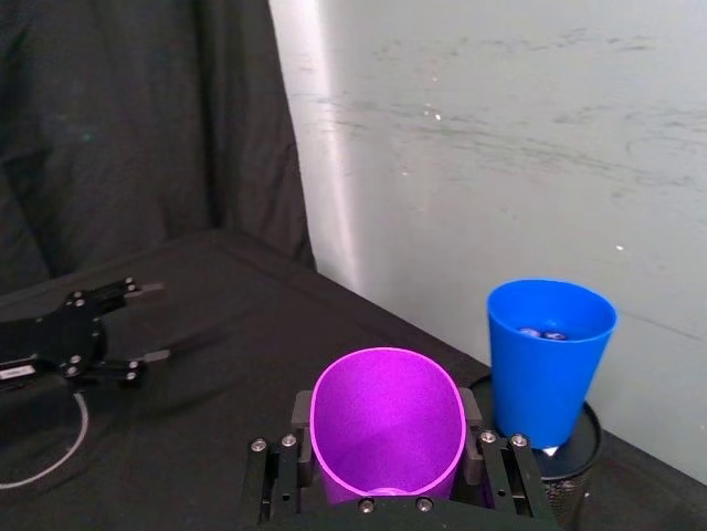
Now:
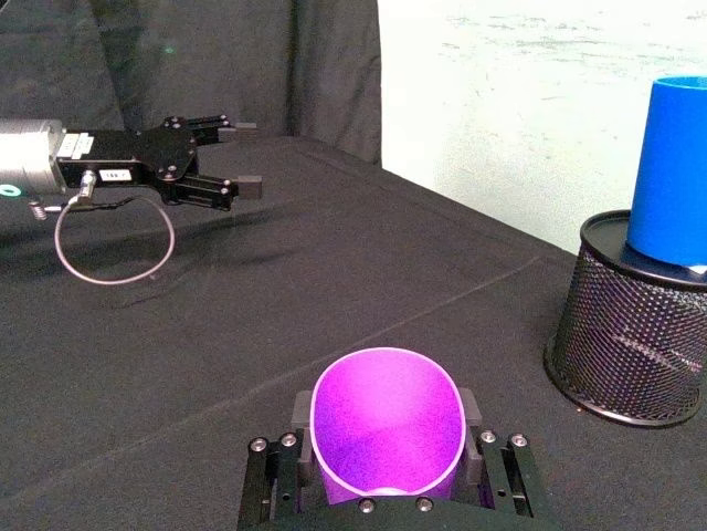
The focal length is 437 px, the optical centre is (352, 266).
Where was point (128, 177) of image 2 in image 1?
[31, 370]
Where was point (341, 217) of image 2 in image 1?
[265, 338]
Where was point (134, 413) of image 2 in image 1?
out of view
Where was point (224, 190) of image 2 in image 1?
[131, 375]
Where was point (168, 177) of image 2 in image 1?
[71, 372]
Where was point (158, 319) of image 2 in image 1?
[76, 508]
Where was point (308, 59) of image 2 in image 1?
[226, 152]
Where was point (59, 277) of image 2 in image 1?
out of view
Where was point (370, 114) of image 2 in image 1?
[293, 197]
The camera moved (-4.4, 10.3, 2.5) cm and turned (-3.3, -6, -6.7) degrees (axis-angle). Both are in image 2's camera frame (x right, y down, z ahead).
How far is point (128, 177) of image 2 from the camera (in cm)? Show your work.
In image 1: (31, 370)
Lens distortion: small
With the camera's turn undone = (31, 370) rotated by (3.3, 6, 6.7) degrees = (92, 305)
Shift in y = 305 - 177 = 128 px
Pixels from centre = 305 - 266 = 39 px
Depth = (focal length · move down - pixels from centre · move ahead) / shift = (437 · 10.3 - 39 · 2.5) / 128 = (4501.1 - 97.5) / 128 = 4403.6 / 128 = 34.4 cm
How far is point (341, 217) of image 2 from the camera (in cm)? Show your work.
In image 1: (265, 338)
Lens distortion: small
With the camera's turn undone = (265, 338) rotated by (3.3, 6, 6.7) degrees = (306, 304)
Shift in y = 304 - 217 = 87 px
Pixels from centre = 304 - 266 = 38 px
Depth = (focal length · move down - pixels from centre · move ahead) / shift = (437 · 10.3 - 38 · 2.5) / 87 = (4501.1 - 95) / 87 = 4406.1 / 87 = 50.6 cm
